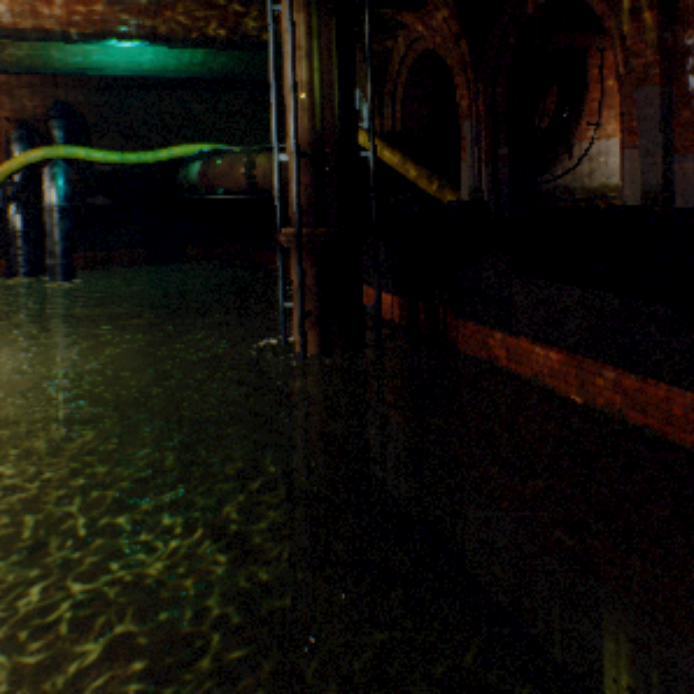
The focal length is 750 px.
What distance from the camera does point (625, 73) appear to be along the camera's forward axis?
30.0 feet

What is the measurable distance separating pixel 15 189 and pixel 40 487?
9620mm

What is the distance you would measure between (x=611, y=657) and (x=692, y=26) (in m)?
7.05

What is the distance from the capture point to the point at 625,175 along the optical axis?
9.54 metres

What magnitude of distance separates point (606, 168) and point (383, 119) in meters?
6.98

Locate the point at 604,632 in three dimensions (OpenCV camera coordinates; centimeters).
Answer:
(267, 279, 797)

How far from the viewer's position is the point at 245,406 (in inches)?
841

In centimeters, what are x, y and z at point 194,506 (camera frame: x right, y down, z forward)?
(-287, 292, 1641)

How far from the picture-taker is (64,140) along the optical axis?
2370 centimetres

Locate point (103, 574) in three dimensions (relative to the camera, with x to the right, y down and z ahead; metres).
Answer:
(-3.95, 3.59, 14.44)

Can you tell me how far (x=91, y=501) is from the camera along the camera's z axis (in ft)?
56.5

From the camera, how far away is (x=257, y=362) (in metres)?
24.0

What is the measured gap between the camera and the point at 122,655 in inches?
475

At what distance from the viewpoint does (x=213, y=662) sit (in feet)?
38.0

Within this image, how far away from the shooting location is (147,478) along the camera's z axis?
18038 millimetres
